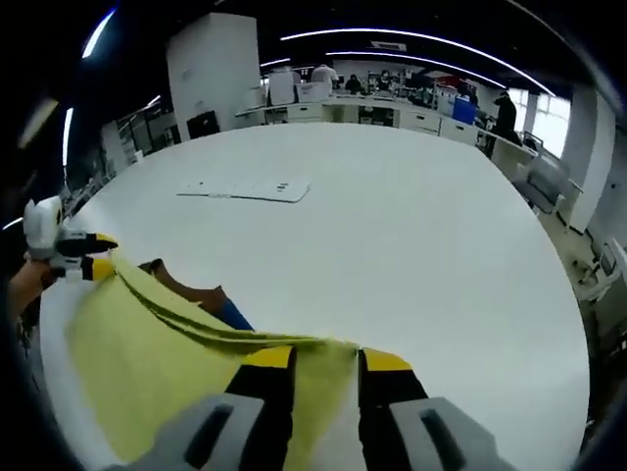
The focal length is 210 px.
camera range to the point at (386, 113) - 3.583 m
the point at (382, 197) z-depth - 0.269 m
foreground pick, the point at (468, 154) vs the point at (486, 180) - the point at (486, 180)
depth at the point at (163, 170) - 0.533 m
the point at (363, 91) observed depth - 3.788 m
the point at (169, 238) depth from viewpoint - 0.240 m
